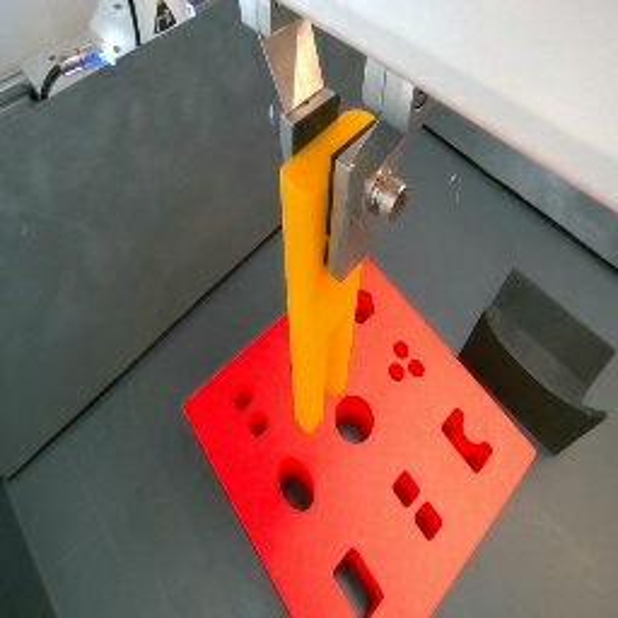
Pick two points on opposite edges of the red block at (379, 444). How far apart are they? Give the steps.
Actual size: about 22.9 cm
Opposite edges: (256, 551), (466, 369)
Size in the image = sqrt((466 - 256)^2 + (551 - 369)^2) = 278 px
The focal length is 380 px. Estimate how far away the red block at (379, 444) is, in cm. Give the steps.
Distance = focal length * actual size / size in the image = 380 * 22.9 / 278 = 31.3 cm
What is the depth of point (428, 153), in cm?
58.0
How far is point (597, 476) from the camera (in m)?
0.37
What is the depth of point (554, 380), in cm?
41.4
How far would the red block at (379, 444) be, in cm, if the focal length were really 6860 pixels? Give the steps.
Distance = focal length * actual size / size in the image = 6860 * 22.9 / 278 = 565.1 cm
